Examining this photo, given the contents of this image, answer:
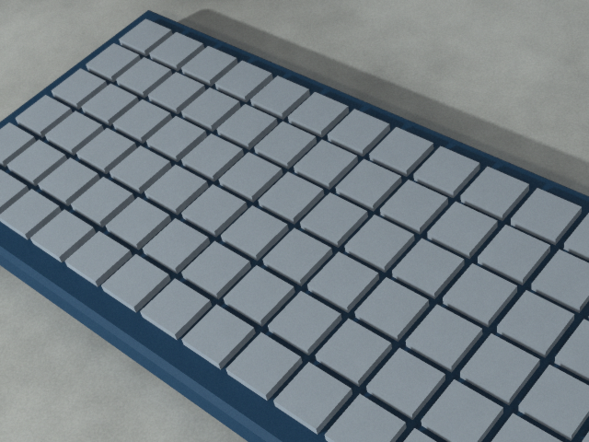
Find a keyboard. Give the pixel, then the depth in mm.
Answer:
(297,250), 315 mm

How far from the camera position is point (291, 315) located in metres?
0.298

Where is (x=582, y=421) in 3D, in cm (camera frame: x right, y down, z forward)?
(7.7, 5.3, 26.0)

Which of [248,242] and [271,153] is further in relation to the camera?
[271,153]

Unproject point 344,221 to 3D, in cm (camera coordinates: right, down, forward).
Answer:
(1.7, 0.0, 32.1)

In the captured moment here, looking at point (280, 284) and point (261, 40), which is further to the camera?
point (261, 40)

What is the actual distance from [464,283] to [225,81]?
0.136m

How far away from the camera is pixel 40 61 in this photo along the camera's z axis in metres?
0.437

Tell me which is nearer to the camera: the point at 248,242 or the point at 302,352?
the point at 302,352

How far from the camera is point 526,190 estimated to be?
0.319 metres

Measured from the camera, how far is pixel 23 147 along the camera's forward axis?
373 millimetres

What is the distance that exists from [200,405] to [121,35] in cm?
18.7

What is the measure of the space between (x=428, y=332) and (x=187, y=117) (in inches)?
5.43

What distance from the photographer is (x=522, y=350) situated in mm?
277

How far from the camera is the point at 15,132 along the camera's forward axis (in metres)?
0.379

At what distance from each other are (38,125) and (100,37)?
3.13 inches

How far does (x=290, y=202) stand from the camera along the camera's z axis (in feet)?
1.084

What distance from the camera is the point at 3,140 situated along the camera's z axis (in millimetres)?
376
